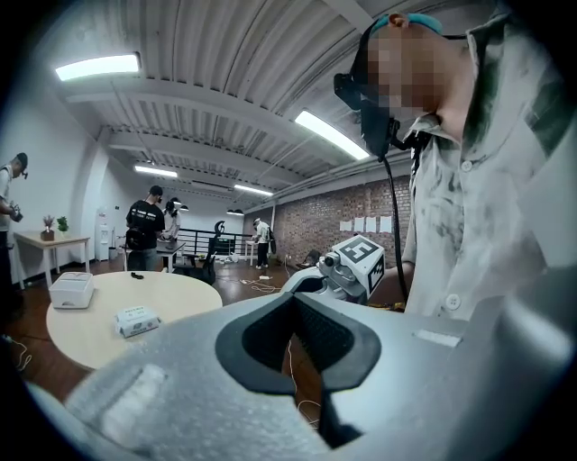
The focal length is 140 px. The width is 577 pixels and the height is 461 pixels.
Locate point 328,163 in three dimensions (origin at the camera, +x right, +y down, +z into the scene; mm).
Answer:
(966, -1678, 3155)

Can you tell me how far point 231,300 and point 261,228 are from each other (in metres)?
2.47

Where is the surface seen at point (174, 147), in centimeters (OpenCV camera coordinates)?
(-253.8, -182.4, 217.6)

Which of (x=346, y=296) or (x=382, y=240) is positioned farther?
(x=382, y=240)

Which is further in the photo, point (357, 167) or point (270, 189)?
point (270, 189)

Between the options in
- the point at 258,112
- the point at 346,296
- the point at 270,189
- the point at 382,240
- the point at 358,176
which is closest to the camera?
the point at 346,296

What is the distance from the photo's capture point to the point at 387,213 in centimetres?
220.6

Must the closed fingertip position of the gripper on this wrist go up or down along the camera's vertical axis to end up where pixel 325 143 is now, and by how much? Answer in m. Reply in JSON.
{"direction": "up", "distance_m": 1.711}

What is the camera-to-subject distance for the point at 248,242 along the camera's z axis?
4583 millimetres

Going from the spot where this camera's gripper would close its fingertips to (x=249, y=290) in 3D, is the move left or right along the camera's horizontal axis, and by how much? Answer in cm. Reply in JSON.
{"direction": "left", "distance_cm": 82.1}

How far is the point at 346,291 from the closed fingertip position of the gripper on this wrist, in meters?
0.12

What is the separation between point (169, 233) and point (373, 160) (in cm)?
425.6

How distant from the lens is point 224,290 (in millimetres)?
2365

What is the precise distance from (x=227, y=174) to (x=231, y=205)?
171.0 centimetres

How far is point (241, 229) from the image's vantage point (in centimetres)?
606.2

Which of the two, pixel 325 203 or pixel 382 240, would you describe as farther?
pixel 325 203

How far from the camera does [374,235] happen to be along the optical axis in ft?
7.83

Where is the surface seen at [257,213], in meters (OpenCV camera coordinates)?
(-1.452, -0.719, 5.926)

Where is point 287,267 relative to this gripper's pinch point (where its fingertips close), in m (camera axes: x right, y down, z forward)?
(-0.109, 1.243, 4.429)

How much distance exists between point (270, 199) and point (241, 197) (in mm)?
1253

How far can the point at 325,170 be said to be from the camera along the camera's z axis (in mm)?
3576

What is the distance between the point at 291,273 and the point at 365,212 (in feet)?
8.64

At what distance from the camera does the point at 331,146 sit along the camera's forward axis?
7.878ft

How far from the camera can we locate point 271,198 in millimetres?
5535

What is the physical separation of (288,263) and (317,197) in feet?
8.16

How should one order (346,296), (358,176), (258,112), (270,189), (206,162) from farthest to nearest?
(270,189) > (206,162) > (358,176) > (258,112) > (346,296)

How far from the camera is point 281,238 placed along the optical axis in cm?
535.5
